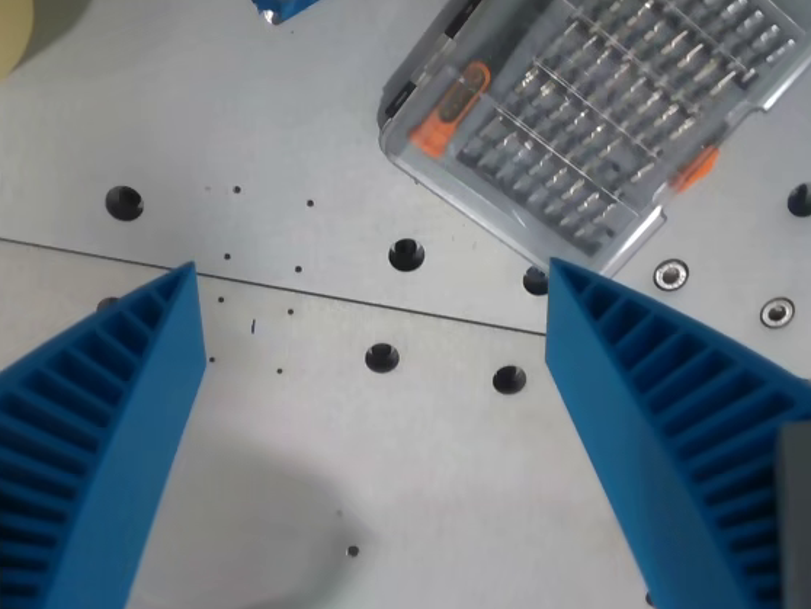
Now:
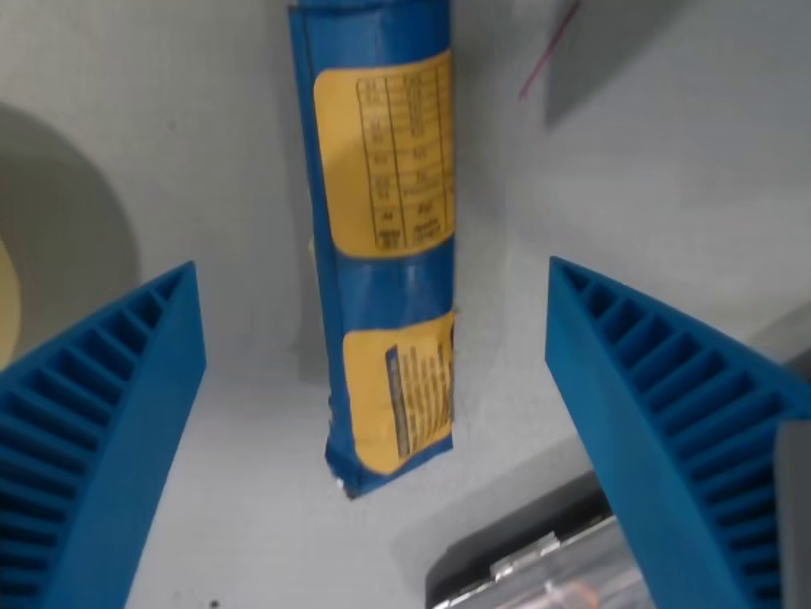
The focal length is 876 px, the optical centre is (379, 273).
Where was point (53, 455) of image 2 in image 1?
on the gripper
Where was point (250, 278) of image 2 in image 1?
out of view
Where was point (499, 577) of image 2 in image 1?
[418, 83]
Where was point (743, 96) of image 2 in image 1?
out of view
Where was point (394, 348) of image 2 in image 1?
out of view
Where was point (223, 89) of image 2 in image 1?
out of view
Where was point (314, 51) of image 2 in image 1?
out of view
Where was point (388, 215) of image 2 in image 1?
out of view
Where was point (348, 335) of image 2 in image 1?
out of view
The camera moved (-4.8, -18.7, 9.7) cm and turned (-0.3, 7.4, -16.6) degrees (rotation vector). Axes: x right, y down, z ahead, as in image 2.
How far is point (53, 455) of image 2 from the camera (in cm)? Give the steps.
Match in image 1: it moves with the camera, so can't triangulate
Depth ≈ 10.8 cm
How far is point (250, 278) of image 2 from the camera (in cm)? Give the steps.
Match in image 1: out of view, so can't triangulate
Depth ≈ 26.1 cm
